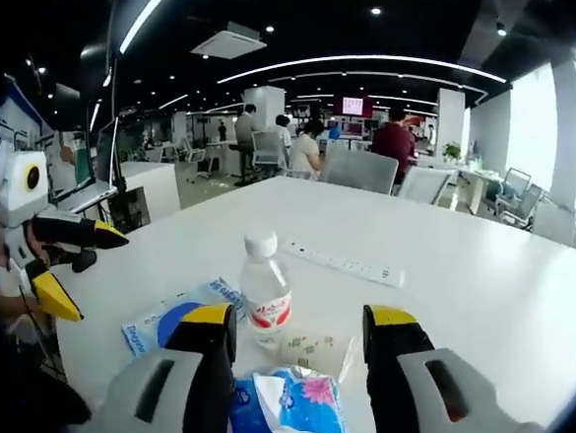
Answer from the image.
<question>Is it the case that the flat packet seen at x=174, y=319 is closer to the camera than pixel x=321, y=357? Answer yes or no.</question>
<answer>no</answer>
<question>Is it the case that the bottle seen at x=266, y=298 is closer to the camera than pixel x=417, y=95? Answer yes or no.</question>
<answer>yes</answer>
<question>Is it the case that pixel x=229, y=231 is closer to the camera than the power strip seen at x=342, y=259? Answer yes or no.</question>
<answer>no</answer>
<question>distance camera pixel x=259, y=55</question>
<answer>about 137.5 in</answer>
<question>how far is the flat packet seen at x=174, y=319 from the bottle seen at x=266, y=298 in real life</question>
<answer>about 7.7 in</answer>
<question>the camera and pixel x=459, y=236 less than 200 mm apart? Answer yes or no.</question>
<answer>no</answer>
